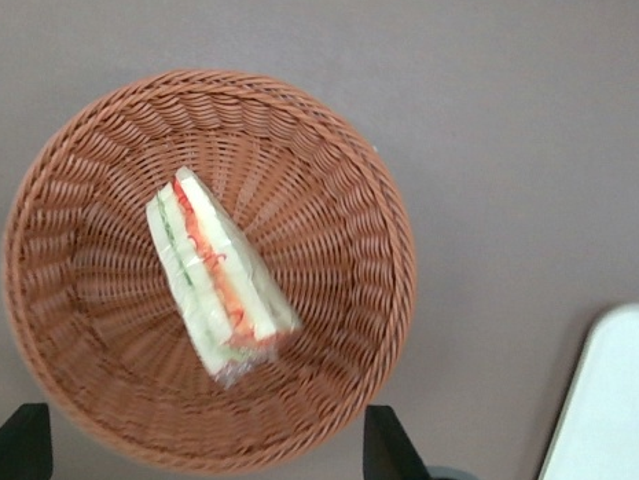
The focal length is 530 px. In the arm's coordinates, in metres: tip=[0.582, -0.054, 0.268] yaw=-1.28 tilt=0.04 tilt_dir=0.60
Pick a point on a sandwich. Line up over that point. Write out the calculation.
Sandwich: pixel (216, 275)
Where the gripper would land: (232, 298)
Error right in the image ≈ -0.010 m
Error up in the image ≈ 0.011 m
Image right, in the arm's axes = (cos(yaw), sin(yaw)) = (cos(-1.28), sin(-1.28)) = (0.287, -0.958)
Image up, in the arm's axes = (-sin(yaw), cos(yaw)) = (0.958, 0.287)
Move = error right × image right + error up × image up = -0.010 × (0.287, -0.958) + 0.011 × (0.958, 0.287) = (0.008, 0.013) m
Target = tip + move = (0.582, -0.054) + (0.008, 0.013) = (0.590, -0.041) m
Length of the move = √(0.008² + 0.013²) = 0.015 m
Lined up before moving (within 0.02 m)? 0.015 < 0.02, so yes
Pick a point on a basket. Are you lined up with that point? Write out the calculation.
Basket: pixel (83, 318)
Where the gripper would land: (232, 298)
Error right in the image ≈ -0.124 m
Error up in the image ≈ -0.039 m
Image right, in the arm's axes = (cos(yaw), sin(yaw)) = (cos(-1.28), sin(-1.28)) = (0.287, -0.958)
Image up, in the arm's axes = (-sin(yaw), cos(yaw)) = (0.958, 0.287)
Move = error right × image right + error up × image up = -0.124 × (0.287, -0.958) + (-0.039) × (0.958, 0.287) = (-0.073, 0.108) m
Target = tip + move = (0.582, -0.054) + (-0.073, 0.108) = (0.509, 0.054) m
Length of the move = √((-0.073)² + 0.108²) = 0.130 m
Lined up (within 0.02 m)? 0.130 ≥ 0.02, so no
